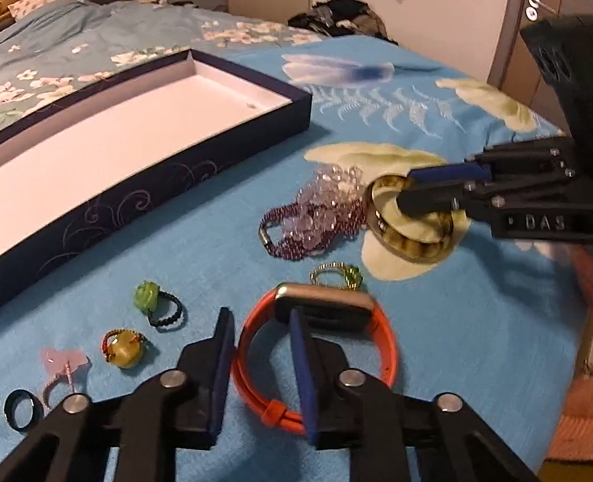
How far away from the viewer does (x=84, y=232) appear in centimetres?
16.0

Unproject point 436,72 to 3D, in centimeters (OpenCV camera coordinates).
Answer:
(22.7, -26.0, 42.5)

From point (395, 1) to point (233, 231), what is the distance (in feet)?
5.745

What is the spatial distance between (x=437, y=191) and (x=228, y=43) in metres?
0.744

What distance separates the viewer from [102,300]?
0.500 ft

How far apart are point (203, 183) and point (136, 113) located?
0.140m

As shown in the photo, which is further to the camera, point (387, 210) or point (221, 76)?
point (221, 76)

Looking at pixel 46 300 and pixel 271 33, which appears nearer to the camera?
pixel 46 300

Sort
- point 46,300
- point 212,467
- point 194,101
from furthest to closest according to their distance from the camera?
point 194,101 → point 46,300 → point 212,467

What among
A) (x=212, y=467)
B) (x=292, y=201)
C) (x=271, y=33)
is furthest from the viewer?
(x=271, y=33)

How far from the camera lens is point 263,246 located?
18.7cm

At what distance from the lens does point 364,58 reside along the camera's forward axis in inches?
16.65

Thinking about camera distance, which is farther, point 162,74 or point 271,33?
point 271,33

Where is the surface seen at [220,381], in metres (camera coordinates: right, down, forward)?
(-0.021, 0.040, 0.084)

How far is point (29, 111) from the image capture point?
37.7cm

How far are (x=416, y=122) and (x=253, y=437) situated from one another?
1.015ft

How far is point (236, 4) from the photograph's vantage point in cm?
205.2

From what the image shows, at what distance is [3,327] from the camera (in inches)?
5.02

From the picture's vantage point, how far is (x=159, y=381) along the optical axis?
0.241 ft

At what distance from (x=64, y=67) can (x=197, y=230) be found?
2.764ft

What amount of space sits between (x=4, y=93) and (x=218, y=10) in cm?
229.6

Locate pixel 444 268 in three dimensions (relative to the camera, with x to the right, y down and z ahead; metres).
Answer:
(0.093, 0.017, 0.188)

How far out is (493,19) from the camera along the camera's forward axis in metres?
1.007
